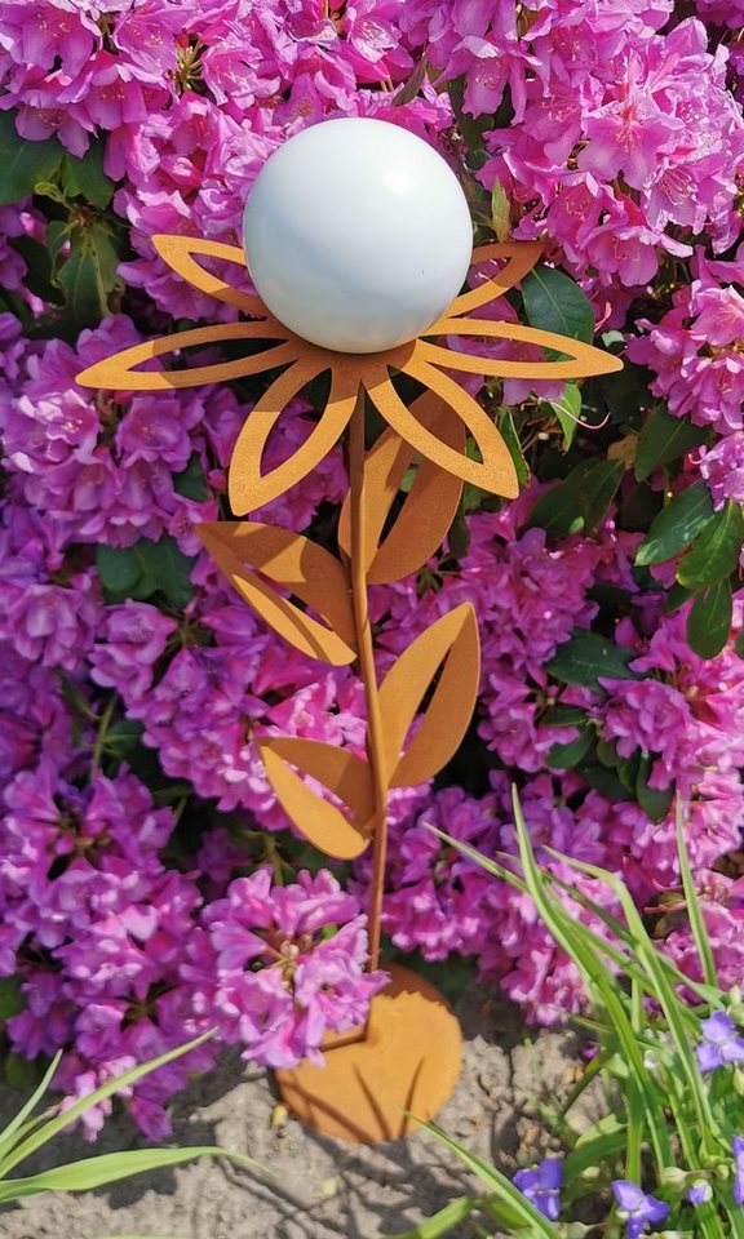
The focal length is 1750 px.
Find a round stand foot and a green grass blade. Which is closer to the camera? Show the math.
Round stand foot: at (382, 1067), depth ≈ 118.9 cm
Green grass blade: at (596, 987), depth ≈ 102.3 cm
Compare the depths: 102.3 < 118.9
Answer: green grass blade
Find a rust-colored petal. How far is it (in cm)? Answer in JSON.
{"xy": [199, 373], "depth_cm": 84.3}
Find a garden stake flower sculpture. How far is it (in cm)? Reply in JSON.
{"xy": [341, 617], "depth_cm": 97.9}
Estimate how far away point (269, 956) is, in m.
1.06
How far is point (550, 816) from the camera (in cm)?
116.4
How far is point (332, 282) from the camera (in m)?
0.79
